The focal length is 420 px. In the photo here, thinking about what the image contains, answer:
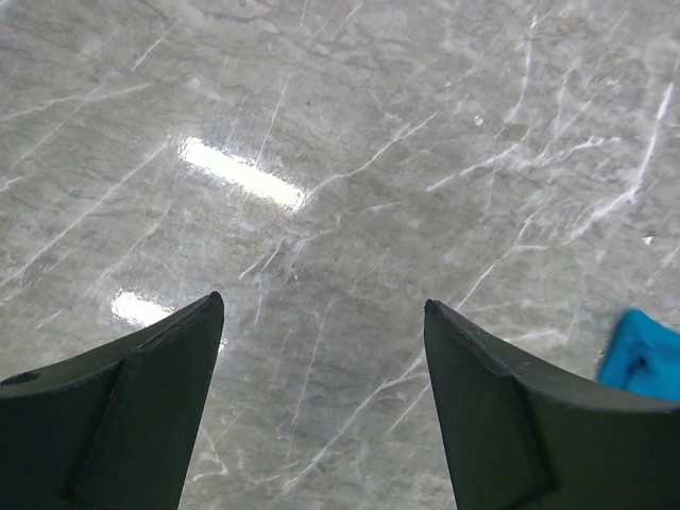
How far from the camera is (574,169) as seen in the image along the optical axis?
0.327 meters

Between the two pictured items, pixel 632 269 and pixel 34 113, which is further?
pixel 632 269

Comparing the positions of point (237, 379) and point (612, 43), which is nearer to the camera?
point (237, 379)

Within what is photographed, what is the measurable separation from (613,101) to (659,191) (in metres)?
0.085

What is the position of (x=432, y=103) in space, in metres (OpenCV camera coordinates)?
(0.070, -0.114, 0.305)

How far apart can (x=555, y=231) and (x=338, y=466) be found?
0.248 metres

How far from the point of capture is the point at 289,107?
0.289 m

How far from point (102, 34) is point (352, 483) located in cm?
35.9

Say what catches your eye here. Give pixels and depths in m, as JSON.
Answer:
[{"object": "blue shirt", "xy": [643, 355], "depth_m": 0.337}]

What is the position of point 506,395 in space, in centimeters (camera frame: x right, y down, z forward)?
(3.1, 2.6, 7.7)

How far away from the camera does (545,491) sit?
0.067 metres

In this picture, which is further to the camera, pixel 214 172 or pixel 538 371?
pixel 214 172

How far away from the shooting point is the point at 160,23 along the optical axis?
0.893 feet

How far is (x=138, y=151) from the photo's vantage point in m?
0.275

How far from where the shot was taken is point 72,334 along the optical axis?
27.5 cm

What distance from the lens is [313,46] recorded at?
289 mm

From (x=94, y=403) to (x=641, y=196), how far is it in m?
0.402

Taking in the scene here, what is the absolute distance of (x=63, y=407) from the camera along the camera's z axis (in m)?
0.065
